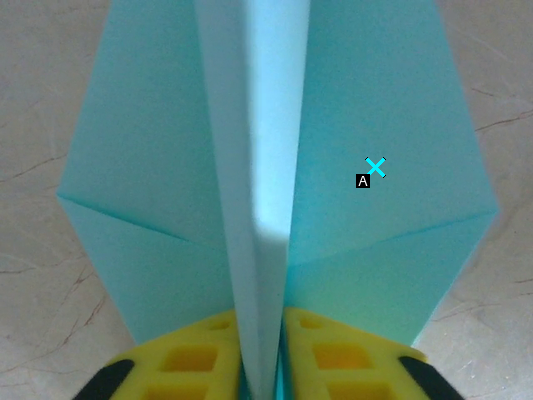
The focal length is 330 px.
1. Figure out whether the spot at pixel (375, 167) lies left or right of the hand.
right
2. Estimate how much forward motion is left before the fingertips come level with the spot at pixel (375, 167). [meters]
0.014 metres
